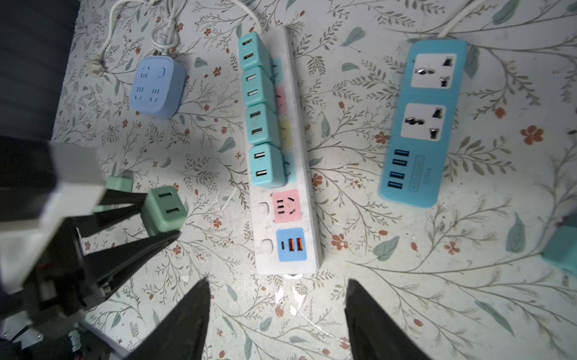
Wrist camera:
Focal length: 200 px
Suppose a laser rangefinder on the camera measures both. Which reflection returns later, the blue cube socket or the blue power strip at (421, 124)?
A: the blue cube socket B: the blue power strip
A
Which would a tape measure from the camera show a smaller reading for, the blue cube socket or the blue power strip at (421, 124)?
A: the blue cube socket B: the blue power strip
B
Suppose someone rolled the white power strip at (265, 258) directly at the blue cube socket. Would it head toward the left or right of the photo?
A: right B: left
B
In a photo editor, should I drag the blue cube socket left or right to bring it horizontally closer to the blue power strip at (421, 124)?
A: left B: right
B
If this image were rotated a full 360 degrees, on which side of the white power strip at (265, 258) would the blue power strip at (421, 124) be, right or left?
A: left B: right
B
